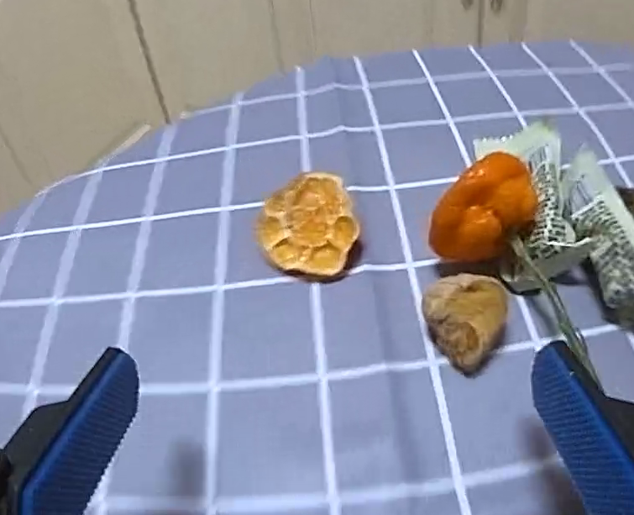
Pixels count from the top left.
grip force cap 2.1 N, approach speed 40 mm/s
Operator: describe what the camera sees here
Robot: A gripper's two blue-padded fingers are over a table with a grid-patterned cloth, with a few dried or wrinkled items and some printed packets on it.
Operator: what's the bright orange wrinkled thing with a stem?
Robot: Looks like a small orange pepper or pumpkin-shaped fruit
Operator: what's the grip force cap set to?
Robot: The grip force cap is 2.1 N.
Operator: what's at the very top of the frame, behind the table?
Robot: Pale cabinet doors
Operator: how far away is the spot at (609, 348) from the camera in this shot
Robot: 14.4 centimetres
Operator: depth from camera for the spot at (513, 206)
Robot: 15.1 centimetres
